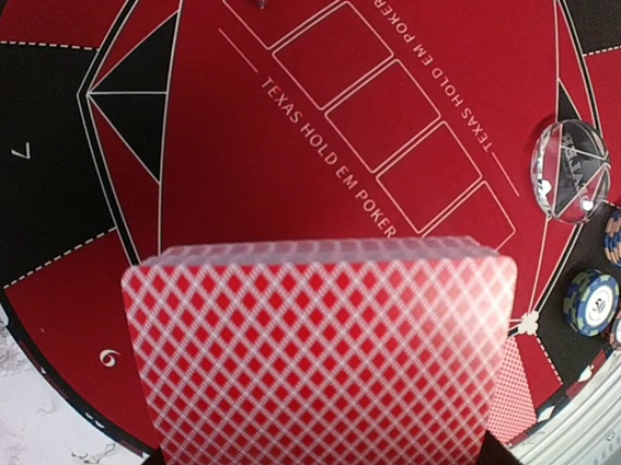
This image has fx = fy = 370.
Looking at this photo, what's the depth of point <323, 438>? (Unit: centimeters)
5.7 cm.

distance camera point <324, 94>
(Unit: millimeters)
159 mm.

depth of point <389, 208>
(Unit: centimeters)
17.1 cm.

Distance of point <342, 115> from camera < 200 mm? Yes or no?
Yes.

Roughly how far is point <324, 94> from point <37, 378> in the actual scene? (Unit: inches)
9.1 in.

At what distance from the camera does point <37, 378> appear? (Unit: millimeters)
173 mm.

